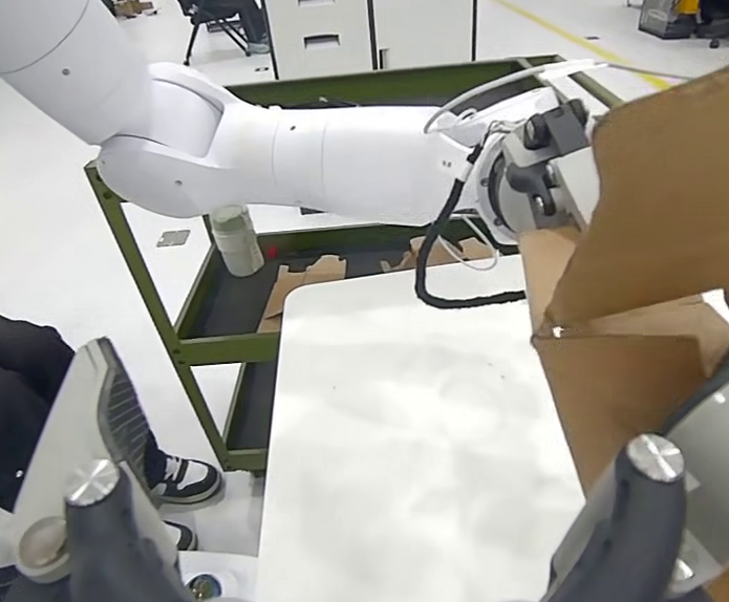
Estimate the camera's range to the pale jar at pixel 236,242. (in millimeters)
988 mm
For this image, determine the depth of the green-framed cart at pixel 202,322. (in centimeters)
91.3 cm
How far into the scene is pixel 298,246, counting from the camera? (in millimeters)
1067 mm
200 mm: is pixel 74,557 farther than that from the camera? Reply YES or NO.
NO
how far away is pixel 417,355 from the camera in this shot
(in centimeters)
58.4 cm
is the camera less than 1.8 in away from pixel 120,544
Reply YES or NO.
NO
